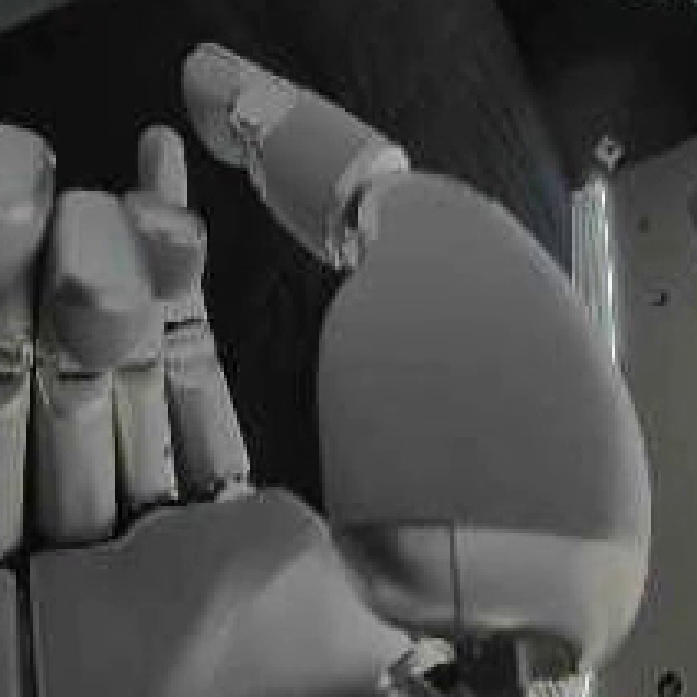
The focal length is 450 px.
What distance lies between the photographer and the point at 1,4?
0.18 m

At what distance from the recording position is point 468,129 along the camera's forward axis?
163.4 cm

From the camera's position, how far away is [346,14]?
1168 millimetres

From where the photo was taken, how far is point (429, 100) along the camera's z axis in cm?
144.4
